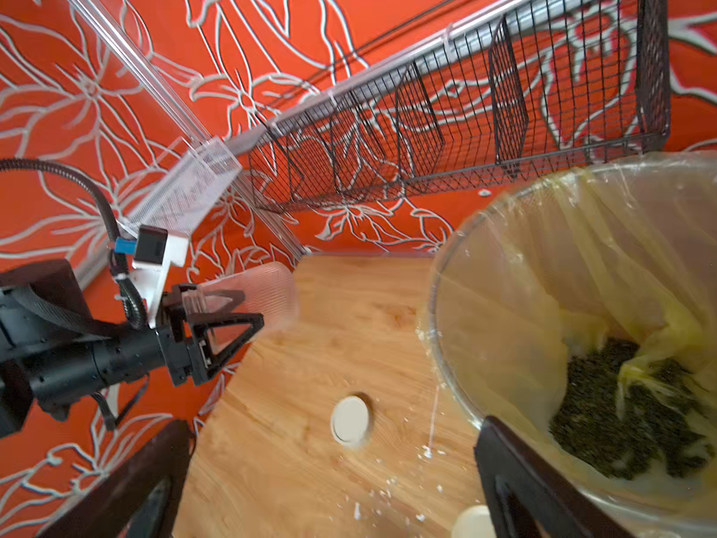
Which object has the greater depth, point (684, 154) or point (415, 106)?
Point (415, 106), it's more distant.
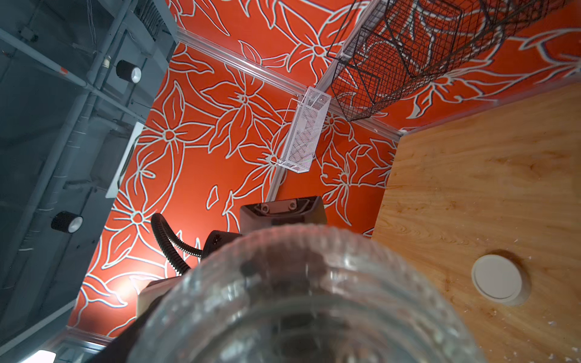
Which object has the greater depth, point (413, 23) or point (405, 74)?
Point (405, 74), it's more distant.
